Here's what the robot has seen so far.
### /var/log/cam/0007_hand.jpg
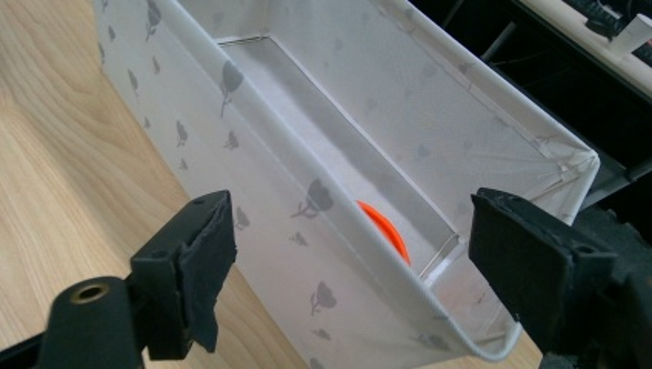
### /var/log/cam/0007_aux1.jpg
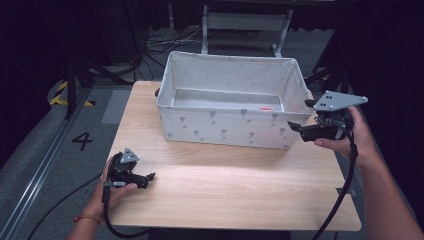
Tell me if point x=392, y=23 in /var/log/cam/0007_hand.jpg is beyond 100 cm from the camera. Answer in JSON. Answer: {"result": false}
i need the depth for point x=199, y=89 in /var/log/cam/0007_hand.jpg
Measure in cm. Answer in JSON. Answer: {"result_cm": 23.8}
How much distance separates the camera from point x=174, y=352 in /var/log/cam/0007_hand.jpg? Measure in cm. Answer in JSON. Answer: {"result_cm": 6.6}
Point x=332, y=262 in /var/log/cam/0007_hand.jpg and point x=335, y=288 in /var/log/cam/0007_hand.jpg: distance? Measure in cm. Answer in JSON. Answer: {"result_cm": 2.1}
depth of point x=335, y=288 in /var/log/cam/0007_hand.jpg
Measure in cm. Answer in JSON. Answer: {"result_cm": 21.2}
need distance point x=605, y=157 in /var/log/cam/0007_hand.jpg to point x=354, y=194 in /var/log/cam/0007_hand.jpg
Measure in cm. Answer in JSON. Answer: {"result_cm": 149.4}
